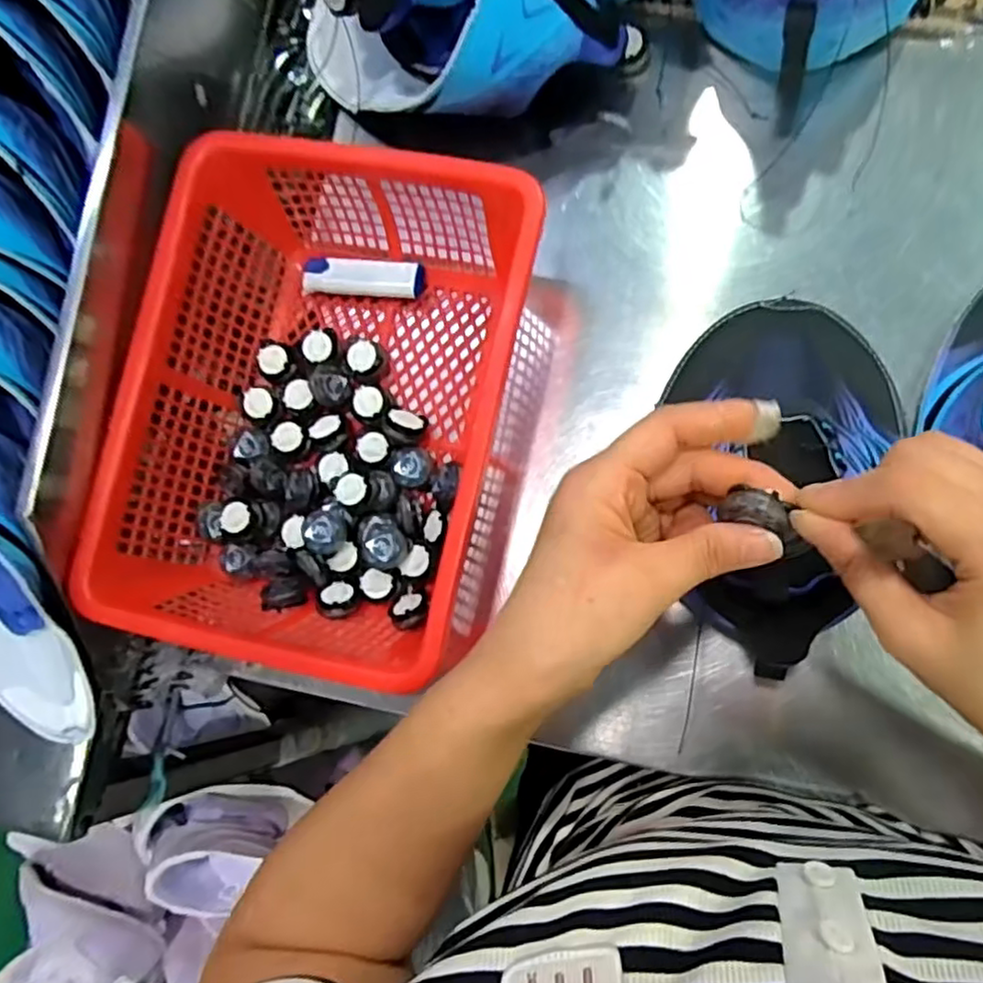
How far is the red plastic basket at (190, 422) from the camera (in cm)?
43.0
